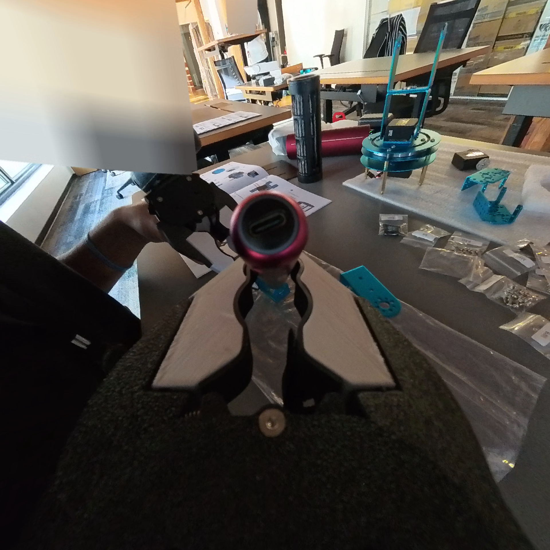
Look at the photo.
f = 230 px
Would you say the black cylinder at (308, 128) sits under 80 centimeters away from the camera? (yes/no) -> yes
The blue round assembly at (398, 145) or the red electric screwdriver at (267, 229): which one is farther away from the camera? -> The blue round assembly is more distant.
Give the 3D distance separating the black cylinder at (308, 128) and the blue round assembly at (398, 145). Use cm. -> Roughly 16.9 centimeters.
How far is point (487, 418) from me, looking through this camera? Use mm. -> Depth: 176 millimeters.
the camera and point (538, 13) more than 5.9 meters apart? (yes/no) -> no
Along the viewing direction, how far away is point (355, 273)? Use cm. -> 22.9 centimeters.
